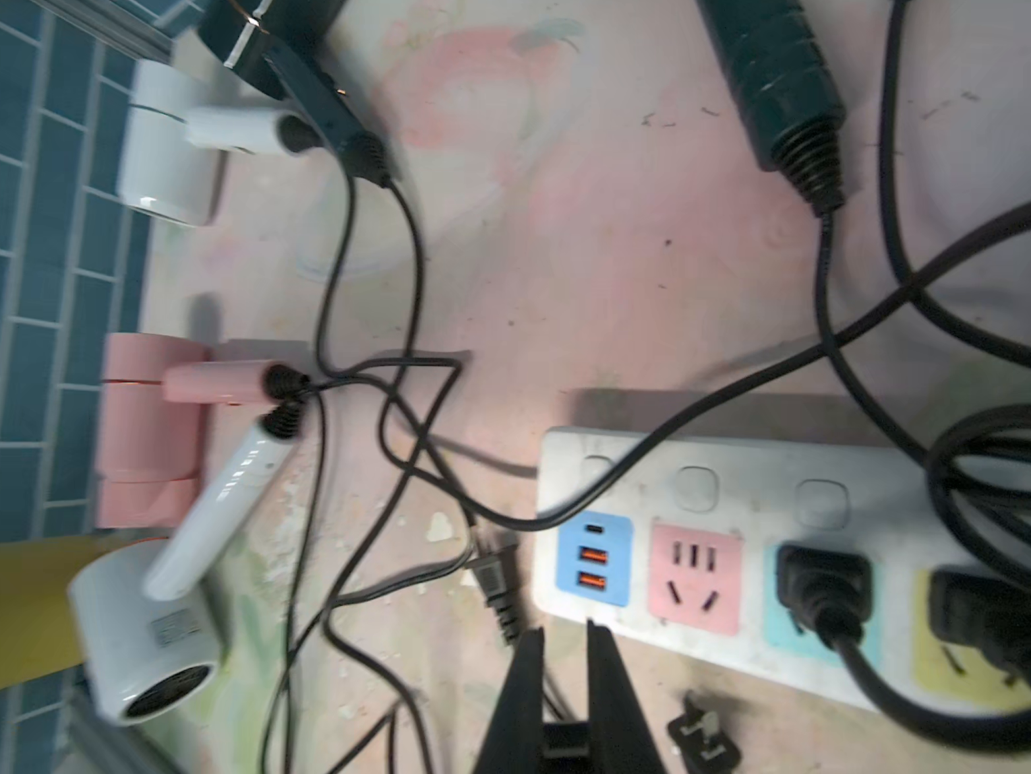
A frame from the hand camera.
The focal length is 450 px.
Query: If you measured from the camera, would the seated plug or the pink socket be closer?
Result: The seated plug.
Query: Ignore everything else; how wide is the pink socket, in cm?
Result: Probably around 3.4 centimetres.
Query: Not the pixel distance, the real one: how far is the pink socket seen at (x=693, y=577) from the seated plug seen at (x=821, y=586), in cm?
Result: Approximately 4.8 centimetres.
